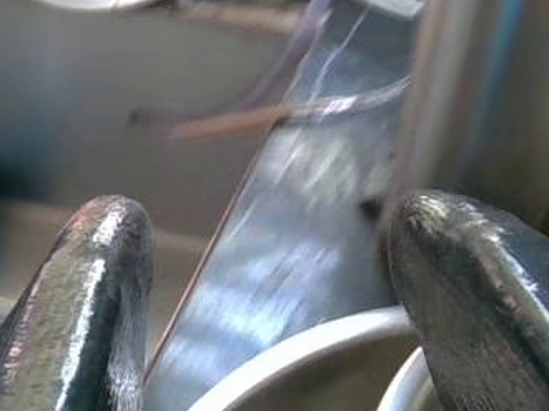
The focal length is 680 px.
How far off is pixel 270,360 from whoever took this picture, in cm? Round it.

It's about 17 centimeters away.

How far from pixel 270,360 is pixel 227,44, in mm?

Around 340 millimeters.

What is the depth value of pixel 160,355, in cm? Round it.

Approximately 21 centimeters.

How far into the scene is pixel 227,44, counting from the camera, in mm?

About 472 millimeters.

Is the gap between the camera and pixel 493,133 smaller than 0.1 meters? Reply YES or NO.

NO

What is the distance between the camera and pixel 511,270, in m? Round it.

0.07 meters, roughly.

